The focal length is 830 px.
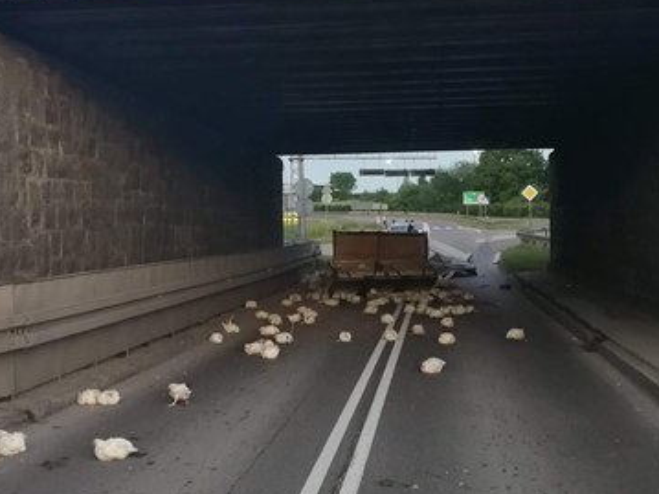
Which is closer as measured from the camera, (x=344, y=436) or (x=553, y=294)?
(x=344, y=436)

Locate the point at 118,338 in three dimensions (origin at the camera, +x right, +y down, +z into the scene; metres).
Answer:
(-2.69, 1.17, 10.59)

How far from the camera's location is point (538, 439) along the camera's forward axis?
6875 millimetres

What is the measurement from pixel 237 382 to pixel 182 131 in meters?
8.74

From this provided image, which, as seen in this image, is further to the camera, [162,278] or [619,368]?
[162,278]

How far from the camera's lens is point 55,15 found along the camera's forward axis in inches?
399

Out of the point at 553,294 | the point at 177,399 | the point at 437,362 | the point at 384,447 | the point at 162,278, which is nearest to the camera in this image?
the point at 384,447

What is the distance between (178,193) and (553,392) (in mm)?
9769

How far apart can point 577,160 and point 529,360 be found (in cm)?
1279

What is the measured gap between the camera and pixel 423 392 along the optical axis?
875 centimetres

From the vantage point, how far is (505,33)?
37.9 feet

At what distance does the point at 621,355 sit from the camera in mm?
10308

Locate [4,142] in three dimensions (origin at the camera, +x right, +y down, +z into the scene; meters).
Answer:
(-3.88, -1.25, 9.87)

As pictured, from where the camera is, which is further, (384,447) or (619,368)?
(619,368)

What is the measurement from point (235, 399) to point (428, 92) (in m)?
10.4

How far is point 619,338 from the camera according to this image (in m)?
11.2

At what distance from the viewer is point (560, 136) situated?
943 inches

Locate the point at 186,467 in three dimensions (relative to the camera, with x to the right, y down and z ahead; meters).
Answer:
(-1.03, 1.59, 6.02)

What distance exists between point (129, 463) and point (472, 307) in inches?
463

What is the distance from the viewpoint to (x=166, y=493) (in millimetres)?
5449

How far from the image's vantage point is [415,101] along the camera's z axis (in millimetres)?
18399

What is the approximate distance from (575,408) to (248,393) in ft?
10.7

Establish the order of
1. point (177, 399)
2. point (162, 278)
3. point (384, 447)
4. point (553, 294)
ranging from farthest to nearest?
1. point (553, 294)
2. point (162, 278)
3. point (177, 399)
4. point (384, 447)
